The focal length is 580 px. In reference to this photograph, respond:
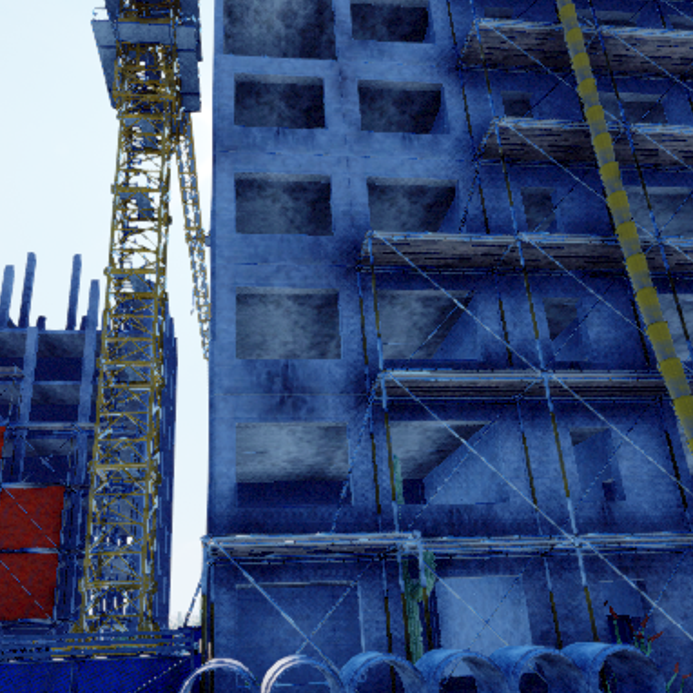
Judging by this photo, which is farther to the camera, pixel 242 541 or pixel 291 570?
pixel 291 570

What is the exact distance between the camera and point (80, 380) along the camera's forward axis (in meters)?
43.1

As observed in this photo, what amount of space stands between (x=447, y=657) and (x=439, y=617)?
42.6ft

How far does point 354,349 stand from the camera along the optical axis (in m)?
16.0

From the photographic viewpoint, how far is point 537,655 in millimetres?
8651

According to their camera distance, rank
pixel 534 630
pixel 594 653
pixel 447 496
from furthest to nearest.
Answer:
pixel 447 496 > pixel 534 630 > pixel 594 653

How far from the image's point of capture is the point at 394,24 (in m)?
24.3

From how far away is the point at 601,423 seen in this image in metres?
16.2

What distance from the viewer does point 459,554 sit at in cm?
1388

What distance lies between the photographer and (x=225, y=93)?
1954cm

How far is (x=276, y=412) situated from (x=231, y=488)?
2.31 m

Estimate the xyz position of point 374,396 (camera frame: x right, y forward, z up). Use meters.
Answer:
(0.69, 15.28, -1.39)

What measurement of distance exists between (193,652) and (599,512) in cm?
1088

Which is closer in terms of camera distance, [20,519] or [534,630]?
[534,630]

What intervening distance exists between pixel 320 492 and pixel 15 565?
70.6 ft

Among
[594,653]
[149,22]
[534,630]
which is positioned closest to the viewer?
[594,653]

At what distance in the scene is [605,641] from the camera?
13.5m

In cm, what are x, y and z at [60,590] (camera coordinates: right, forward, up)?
(-1940, 3586, -1653)

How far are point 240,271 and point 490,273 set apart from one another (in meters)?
7.18

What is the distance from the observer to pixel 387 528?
13.9 metres

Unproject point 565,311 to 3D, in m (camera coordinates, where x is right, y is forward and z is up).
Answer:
(7.04, 20.06, 0.98)

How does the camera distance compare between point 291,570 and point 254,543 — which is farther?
point 291,570

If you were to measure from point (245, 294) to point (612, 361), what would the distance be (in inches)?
421
